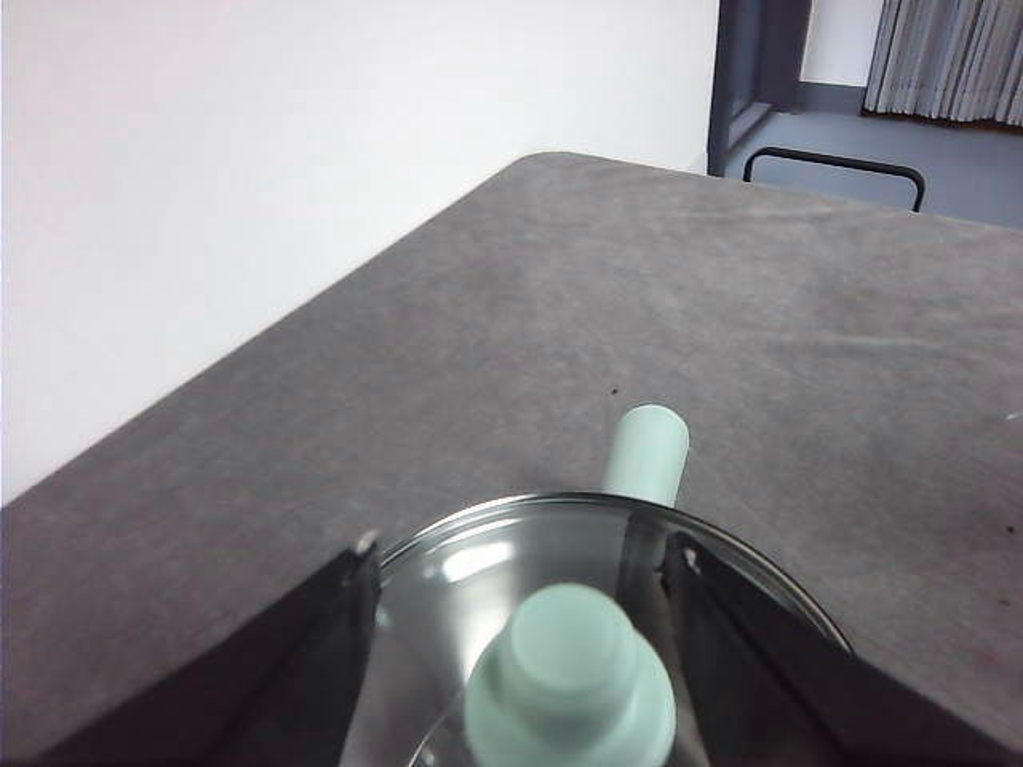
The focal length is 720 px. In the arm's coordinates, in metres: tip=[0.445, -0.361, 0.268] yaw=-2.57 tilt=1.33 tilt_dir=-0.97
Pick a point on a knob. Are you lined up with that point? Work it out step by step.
Knob: at (571, 673)
Spot straight below the gripper: (562, 748)
Error right in the image ~ 0.003 m
Error up in the image ~ 0.010 m
Image right, in the arm's axes = (cos(yaw), sin(yaw)) = (cos(-2.57), sin(-2.57)) = (-0.841, -0.541)
Image up, in the arm's axes = (-sin(yaw), cos(yaw)) = (0.541, -0.841)
Move = error right * image right + error up * image up = 0.003 * (-0.841, -0.541) + 0.010 * (0.541, -0.841) = (0.003, -0.010) m
Goal = tip + move = (0.445, -0.361) + (0.003, -0.010) = (0.448, -0.371) m
Length of the move = sqrt(0.003**2 + (-0.010)**2) = 0.010 m
Lined up (within 0.02 m)? 0.010 < 0.02, so yes
